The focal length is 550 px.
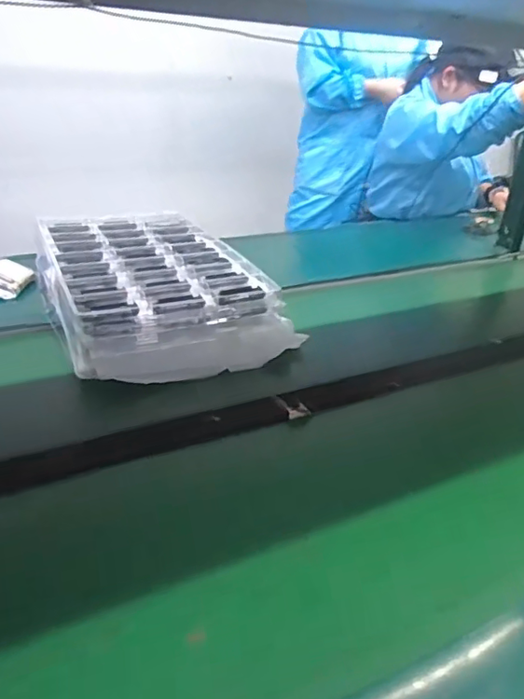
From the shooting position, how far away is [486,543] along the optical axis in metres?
0.530

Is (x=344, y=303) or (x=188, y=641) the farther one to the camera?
(x=344, y=303)

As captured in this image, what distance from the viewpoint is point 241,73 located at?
2.298 metres

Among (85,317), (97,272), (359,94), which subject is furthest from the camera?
(359,94)

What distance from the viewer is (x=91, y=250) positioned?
3.020 ft

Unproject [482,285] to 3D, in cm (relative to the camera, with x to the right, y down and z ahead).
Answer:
(48.2, -14.0, 120.7)

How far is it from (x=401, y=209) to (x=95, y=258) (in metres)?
0.953

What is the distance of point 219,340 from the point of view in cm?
75.9

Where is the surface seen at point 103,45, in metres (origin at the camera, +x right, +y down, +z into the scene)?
(-0.609, -1.174, 2.130)

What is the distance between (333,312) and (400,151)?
549 millimetres

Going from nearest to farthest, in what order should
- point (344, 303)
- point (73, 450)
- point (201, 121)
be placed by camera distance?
point (73, 450), point (344, 303), point (201, 121)

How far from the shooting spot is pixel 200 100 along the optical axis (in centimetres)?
239.2

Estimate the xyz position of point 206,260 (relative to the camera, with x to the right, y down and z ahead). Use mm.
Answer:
(-90, -145, 900)

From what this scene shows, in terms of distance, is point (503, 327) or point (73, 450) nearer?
point (73, 450)

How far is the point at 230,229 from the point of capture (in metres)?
2.785

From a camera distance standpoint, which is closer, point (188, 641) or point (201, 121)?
point (188, 641)

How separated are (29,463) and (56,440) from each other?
0.211m

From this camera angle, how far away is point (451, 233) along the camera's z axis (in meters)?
1.422

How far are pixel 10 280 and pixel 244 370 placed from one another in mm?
449

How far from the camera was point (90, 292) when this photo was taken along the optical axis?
77.5 cm

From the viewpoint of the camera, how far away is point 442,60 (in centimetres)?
139.2

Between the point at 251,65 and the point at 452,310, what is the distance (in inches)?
63.47

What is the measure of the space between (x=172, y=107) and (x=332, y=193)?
0.975 meters
